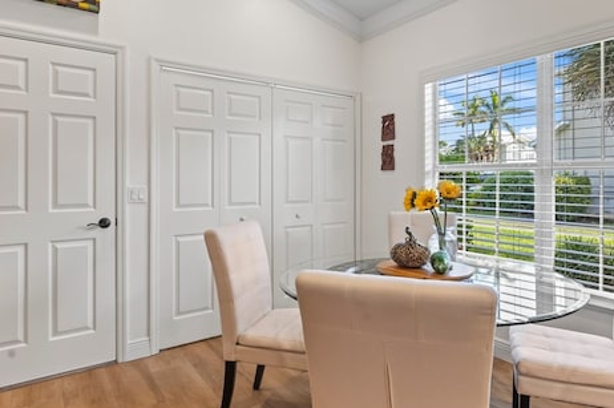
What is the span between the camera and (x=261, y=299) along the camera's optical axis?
230 cm

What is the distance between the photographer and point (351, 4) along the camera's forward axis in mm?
3672

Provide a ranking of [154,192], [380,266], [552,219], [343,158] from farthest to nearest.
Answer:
[343,158], [154,192], [552,219], [380,266]

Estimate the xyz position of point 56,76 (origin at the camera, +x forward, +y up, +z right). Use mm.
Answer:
(2673, 816, -1575)

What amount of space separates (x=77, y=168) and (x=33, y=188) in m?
0.26

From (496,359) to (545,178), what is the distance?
1.29m

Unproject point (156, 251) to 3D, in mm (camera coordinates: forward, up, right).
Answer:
(3053, -333, -1067)

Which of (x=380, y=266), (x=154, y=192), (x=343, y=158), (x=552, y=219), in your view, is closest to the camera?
(x=380, y=266)

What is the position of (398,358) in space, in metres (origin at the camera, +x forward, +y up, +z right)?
(1.05, -0.39, 0.24)

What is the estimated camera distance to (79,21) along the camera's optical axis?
2707 millimetres

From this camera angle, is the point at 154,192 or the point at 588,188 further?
the point at 154,192

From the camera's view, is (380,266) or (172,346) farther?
(172,346)

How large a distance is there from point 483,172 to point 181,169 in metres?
2.28

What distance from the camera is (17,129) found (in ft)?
8.50

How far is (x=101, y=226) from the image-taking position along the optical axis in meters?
2.86

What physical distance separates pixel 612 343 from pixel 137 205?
114 inches

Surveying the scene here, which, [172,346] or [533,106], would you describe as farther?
[172,346]

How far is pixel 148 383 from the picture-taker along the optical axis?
2.64 m

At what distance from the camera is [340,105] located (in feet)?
12.9

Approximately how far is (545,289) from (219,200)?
92.6 inches

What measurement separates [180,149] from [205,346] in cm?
148

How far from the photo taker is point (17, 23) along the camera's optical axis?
255 cm

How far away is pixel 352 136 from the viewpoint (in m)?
4.02
